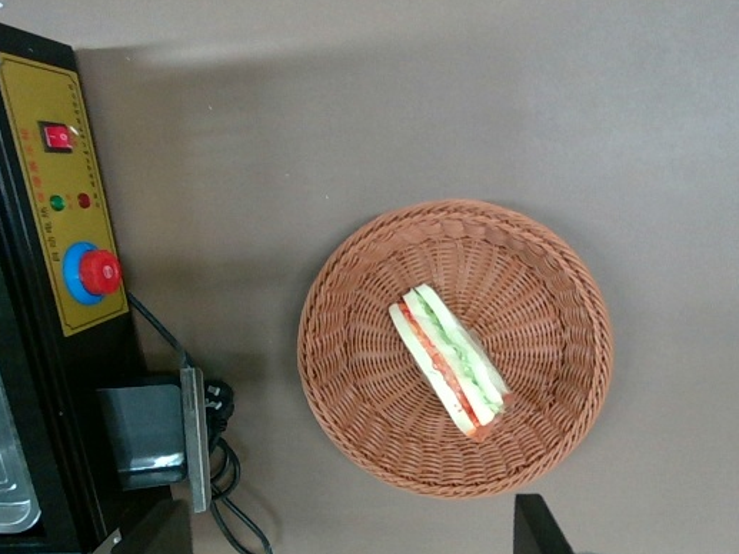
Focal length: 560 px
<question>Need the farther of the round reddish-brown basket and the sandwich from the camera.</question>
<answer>the round reddish-brown basket</answer>
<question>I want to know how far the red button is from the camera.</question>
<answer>approximately 51.5 cm</answer>
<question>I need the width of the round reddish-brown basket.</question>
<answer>approximately 29.2 cm</answer>
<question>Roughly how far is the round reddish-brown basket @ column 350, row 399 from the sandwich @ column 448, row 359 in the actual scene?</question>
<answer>approximately 13.6 cm</answer>
